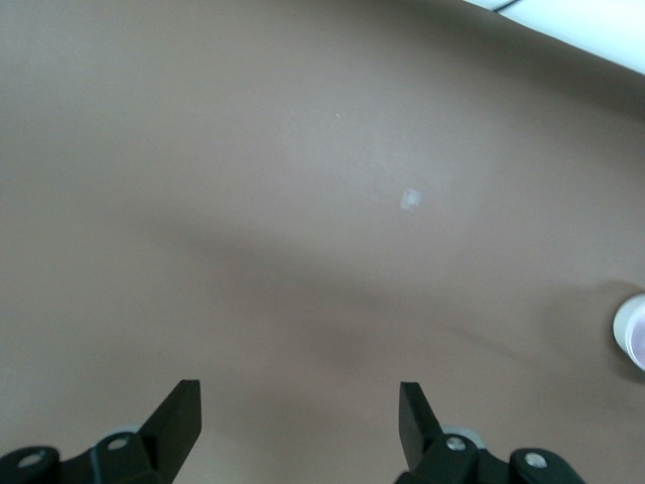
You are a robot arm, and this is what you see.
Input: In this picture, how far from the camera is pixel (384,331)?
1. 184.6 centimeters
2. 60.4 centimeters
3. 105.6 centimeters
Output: 2.
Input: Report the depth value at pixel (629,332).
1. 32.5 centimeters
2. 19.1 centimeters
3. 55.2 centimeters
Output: 3.
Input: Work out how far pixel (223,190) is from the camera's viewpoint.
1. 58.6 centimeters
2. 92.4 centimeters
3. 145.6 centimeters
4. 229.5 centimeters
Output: 1.
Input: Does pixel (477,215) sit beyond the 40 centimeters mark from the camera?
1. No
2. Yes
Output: 2.
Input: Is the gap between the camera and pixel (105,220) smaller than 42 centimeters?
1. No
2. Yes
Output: 1.
